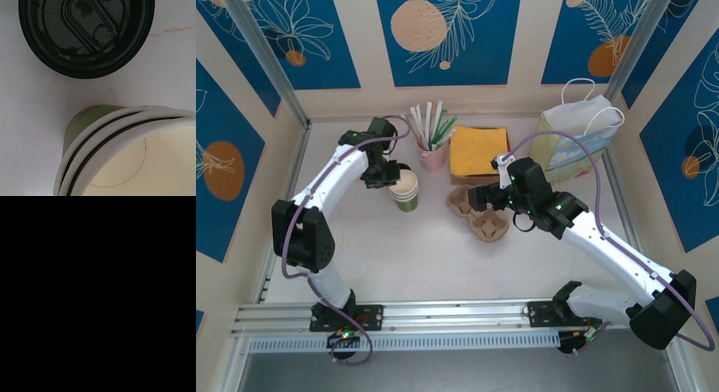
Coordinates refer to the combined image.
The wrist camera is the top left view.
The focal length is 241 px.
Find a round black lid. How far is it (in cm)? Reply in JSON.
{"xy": [87, 22], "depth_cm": 17.9}
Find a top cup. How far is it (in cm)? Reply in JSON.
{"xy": [173, 169], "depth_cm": 13.7}
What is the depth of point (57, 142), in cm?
22.4
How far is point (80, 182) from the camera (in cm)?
8.0
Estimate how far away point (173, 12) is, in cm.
20.4
